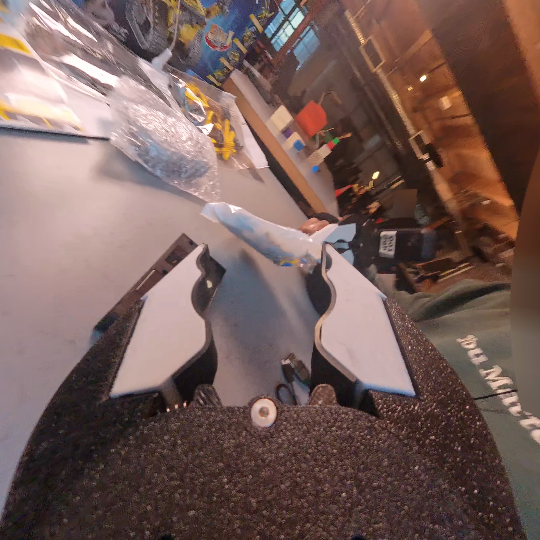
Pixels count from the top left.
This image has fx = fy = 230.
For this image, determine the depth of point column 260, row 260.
352 millimeters
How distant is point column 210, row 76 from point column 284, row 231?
504 millimeters
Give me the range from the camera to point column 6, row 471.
95 millimeters
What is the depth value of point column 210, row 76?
495 millimeters
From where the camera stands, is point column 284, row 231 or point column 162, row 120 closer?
Point column 284, row 231
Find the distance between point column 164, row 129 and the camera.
251 millimeters
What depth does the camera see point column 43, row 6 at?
238 millimeters
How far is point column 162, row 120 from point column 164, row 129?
19 millimeters
